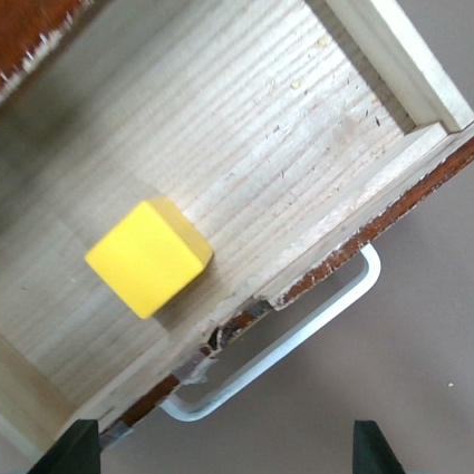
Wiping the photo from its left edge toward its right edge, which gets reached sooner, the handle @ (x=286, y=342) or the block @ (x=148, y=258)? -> the block
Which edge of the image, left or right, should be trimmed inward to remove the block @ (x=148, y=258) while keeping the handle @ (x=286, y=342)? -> left
